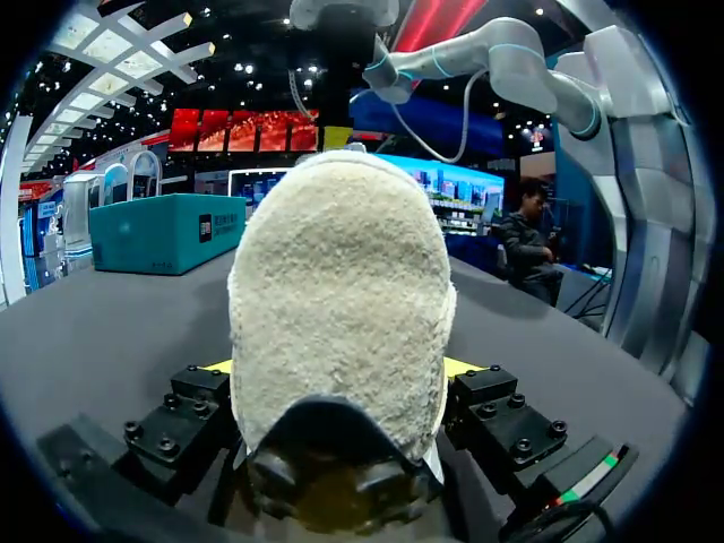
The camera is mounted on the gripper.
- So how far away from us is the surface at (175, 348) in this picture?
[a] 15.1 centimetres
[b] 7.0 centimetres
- a
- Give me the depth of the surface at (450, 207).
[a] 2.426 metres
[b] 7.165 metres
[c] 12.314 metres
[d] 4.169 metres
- a
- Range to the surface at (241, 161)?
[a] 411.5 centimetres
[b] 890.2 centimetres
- a
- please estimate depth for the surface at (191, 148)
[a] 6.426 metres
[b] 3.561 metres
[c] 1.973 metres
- b
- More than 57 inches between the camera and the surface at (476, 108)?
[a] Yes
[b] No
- a
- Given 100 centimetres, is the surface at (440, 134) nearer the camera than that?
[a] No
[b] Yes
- a
